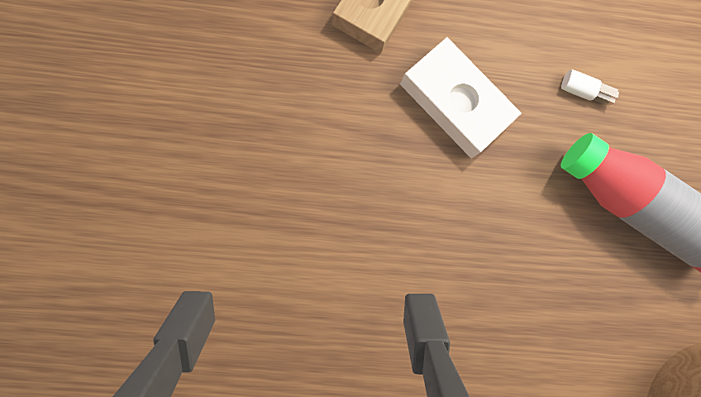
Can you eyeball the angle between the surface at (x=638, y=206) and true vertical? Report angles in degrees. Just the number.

39

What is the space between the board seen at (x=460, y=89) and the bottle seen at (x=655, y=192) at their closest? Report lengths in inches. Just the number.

1.8

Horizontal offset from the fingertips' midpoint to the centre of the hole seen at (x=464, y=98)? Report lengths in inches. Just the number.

6.6

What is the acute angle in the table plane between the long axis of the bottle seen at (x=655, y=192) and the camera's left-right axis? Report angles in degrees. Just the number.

34

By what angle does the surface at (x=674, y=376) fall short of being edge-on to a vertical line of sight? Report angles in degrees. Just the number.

1

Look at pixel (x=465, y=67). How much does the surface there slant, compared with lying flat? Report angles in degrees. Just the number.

0

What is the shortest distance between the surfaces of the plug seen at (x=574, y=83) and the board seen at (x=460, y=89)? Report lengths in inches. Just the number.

1.9

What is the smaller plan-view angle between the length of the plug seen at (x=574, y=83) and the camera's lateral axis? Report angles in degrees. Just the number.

21

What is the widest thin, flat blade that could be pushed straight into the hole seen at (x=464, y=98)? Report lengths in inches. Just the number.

0.9

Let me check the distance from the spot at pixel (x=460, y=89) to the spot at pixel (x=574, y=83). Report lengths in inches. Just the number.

3.5

